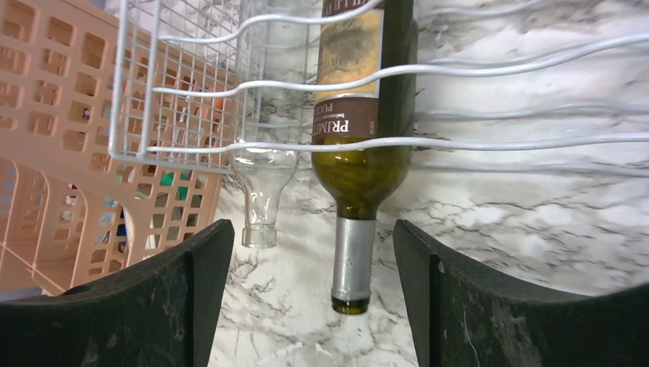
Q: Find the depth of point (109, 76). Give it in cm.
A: Approximately 24.4 cm
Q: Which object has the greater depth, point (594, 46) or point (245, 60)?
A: Point (245, 60)
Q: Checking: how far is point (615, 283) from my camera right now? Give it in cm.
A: Approximately 21.1 cm
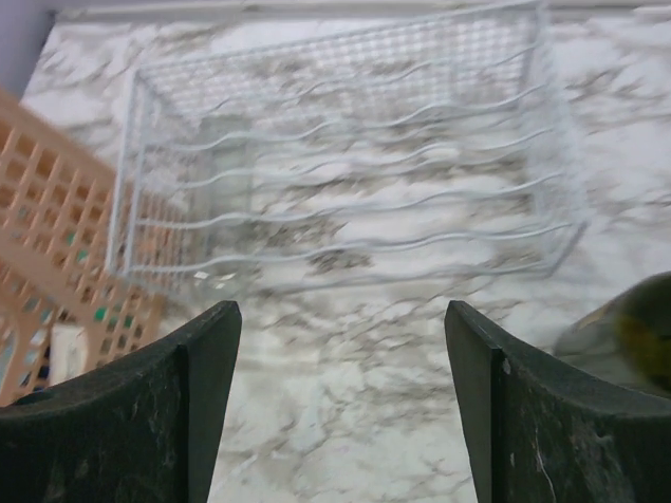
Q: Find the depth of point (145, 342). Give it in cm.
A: Approximately 50.1 cm
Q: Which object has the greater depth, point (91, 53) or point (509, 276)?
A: Point (91, 53)
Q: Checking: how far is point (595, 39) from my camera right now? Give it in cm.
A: Approximately 50.6 cm
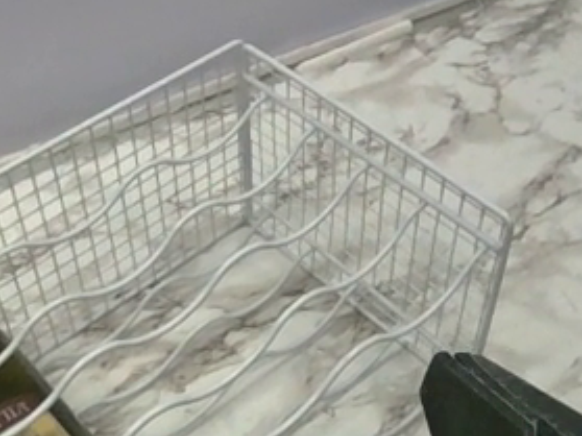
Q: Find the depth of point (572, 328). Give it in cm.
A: Approximately 57.5 cm
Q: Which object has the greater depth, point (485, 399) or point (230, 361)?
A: Point (230, 361)
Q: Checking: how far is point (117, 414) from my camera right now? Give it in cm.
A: Approximately 52.6 cm
